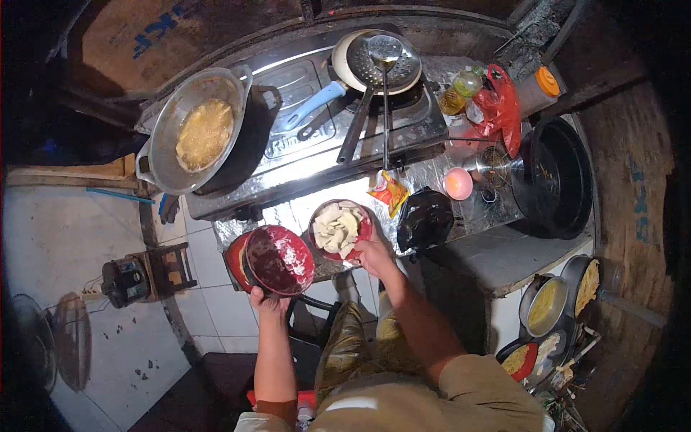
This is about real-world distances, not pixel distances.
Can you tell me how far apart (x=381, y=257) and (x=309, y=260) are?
0.520 feet

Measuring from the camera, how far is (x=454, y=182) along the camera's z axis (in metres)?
0.62

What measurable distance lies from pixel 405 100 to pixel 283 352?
2.001ft

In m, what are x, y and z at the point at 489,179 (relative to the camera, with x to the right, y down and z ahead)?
(0.424, -0.131, 0.530)

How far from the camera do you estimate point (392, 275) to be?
0.46 m

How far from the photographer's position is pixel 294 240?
1.491ft

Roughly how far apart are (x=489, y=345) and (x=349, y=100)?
780 millimetres

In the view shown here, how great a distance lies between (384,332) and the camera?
653 mm

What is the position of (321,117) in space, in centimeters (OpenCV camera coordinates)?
(-5.0, -24.9, 46.9)

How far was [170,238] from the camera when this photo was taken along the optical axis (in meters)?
1.30

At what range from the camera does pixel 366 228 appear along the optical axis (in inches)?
20.68

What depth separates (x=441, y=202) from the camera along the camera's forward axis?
55.7 cm

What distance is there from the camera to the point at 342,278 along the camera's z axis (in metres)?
1.18

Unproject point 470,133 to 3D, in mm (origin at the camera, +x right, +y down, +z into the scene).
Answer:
(436, -314, 621)

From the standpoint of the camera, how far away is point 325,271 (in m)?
0.67

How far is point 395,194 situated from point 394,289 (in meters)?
0.27
